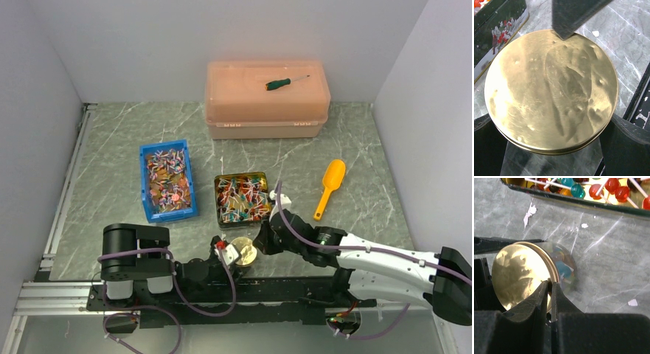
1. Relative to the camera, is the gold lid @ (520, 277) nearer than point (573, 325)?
No
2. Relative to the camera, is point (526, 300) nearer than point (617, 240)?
Yes
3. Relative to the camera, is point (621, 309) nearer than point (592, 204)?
No
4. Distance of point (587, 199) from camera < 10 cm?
No
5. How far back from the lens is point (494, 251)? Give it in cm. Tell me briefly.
About 18.2 cm.
